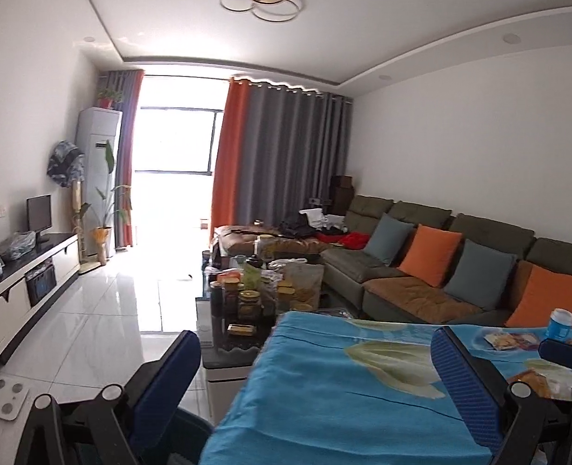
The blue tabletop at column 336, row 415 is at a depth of 26cm.
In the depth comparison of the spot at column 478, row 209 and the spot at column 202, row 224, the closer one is the spot at column 478, row 209.
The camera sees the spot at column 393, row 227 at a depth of 230cm.
